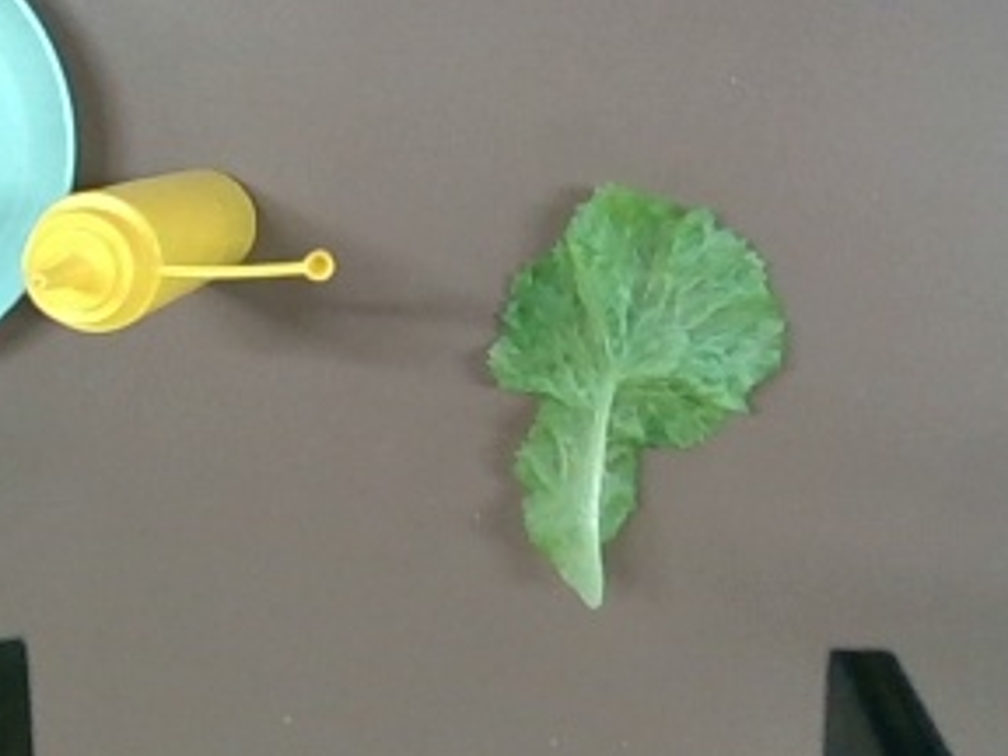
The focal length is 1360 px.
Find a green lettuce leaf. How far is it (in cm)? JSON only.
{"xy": [642, 330], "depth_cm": 57.8}
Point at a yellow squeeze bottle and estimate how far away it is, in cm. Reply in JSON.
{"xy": [120, 250], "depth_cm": 44.7}
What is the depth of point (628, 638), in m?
0.608
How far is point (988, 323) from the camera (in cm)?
59.1
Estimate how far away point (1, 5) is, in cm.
57.2
